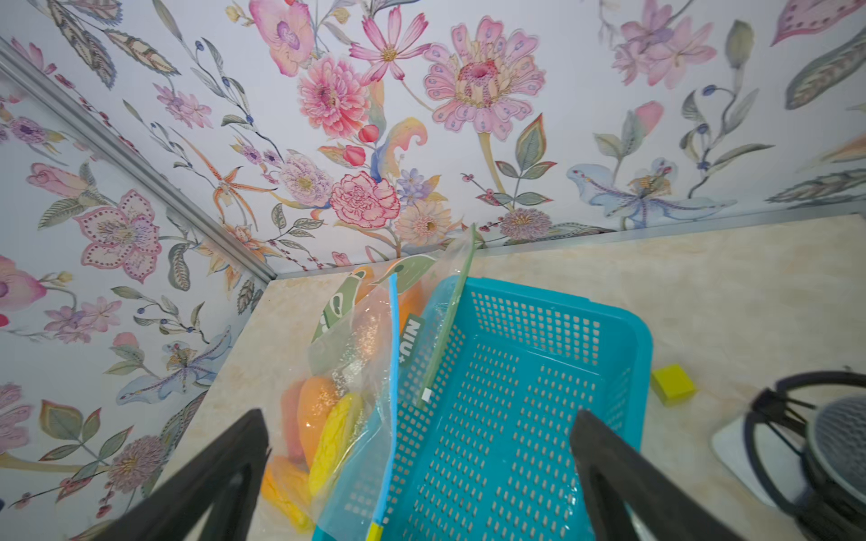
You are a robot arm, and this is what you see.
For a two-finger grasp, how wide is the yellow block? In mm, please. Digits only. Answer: 37
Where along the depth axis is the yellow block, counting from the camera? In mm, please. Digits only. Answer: 331
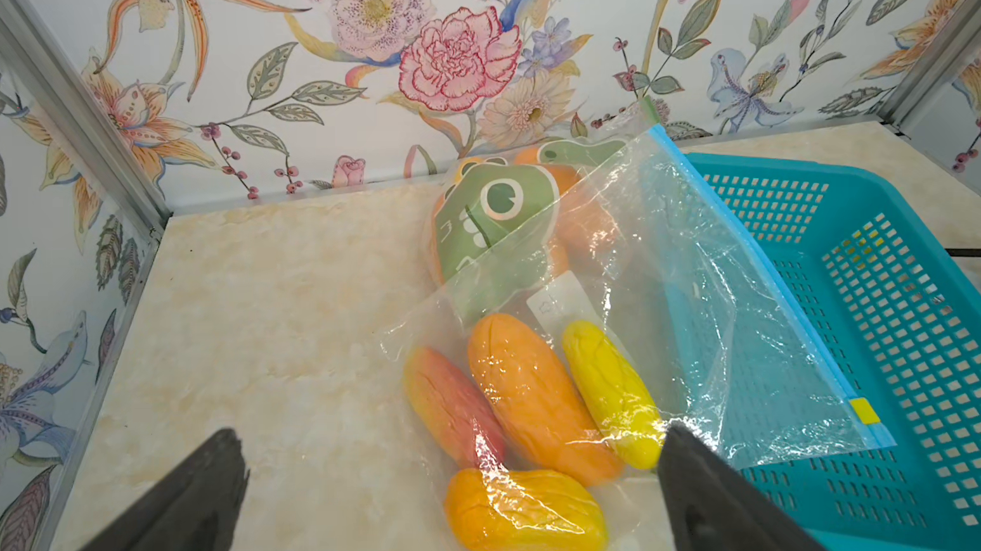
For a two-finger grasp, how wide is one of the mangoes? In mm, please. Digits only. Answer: 66
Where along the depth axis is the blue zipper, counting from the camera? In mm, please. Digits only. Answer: 320
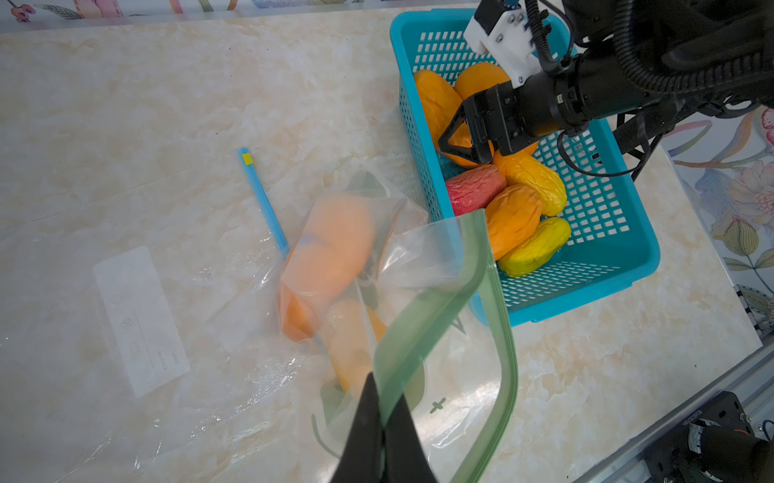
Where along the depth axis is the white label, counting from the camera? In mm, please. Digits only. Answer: 283
